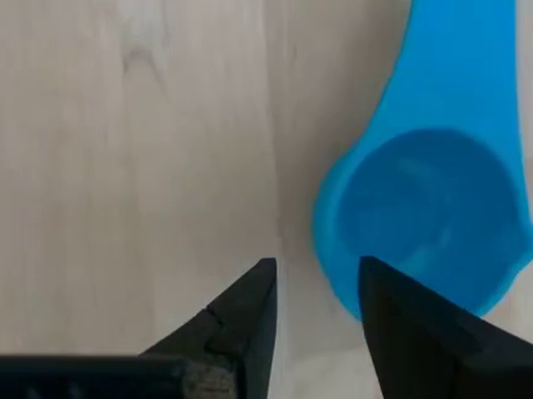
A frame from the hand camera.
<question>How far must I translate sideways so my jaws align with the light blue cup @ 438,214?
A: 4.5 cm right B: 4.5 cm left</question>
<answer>A: 4.5 cm right</answer>
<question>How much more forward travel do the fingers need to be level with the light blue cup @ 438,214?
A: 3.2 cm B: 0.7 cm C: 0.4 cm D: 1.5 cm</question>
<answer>A: 3.2 cm</answer>
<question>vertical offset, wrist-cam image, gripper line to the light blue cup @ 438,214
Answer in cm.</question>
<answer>0.3 cm up</answer>
